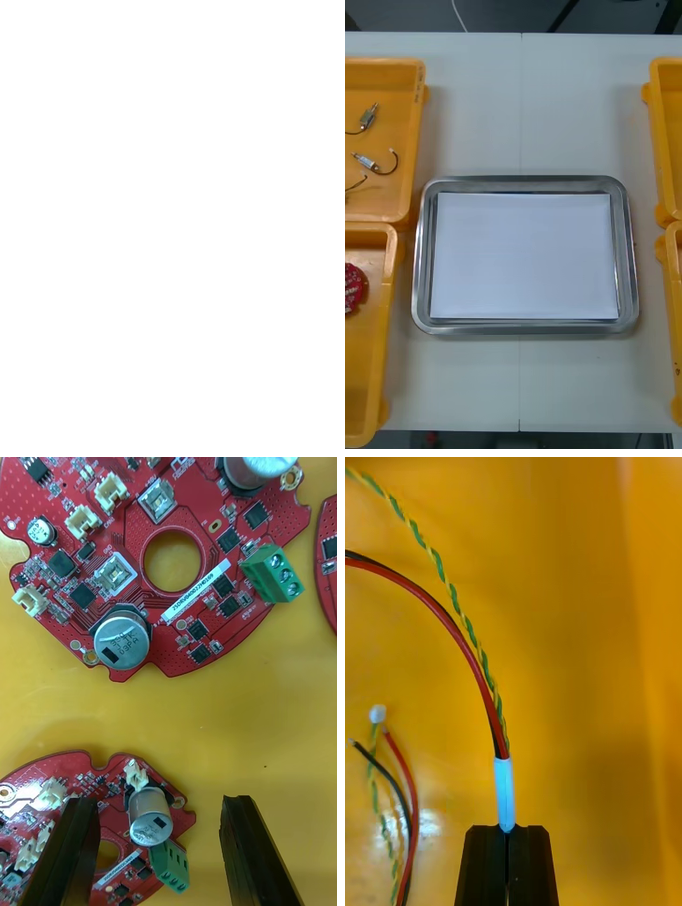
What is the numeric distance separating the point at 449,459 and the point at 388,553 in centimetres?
3.2

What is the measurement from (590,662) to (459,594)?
4.8cm

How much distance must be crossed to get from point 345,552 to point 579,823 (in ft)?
0.421

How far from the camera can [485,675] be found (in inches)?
4.58

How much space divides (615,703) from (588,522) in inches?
2.37

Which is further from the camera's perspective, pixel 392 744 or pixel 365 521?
pixel 392 744

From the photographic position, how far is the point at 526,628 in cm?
11.2

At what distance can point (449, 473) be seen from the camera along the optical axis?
9.6 cm

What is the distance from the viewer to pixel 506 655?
0.378ft

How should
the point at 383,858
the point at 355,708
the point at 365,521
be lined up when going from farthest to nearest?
the point at 383,858 > the point at 355,708 > the point at 365,521

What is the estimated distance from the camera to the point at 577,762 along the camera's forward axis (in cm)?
13.0

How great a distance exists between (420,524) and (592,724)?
0.087 m

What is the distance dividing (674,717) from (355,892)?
147mm

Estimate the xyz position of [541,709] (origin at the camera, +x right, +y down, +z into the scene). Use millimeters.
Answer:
(10, 10, 122)

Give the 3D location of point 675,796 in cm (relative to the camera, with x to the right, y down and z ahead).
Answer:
(5.6, 4.0, 12.3)

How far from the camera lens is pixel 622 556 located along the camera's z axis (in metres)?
0.105

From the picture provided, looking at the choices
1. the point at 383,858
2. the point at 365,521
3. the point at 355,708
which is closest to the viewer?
the point at 365,521

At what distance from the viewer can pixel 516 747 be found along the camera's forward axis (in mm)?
127

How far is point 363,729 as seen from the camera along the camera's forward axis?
4.83 inches

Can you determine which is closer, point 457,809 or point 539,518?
point 539,518

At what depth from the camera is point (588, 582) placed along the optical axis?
0.108 m

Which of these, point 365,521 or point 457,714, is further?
point 457,714

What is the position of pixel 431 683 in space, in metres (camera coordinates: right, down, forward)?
(-0.028, 0.000, 0.118)
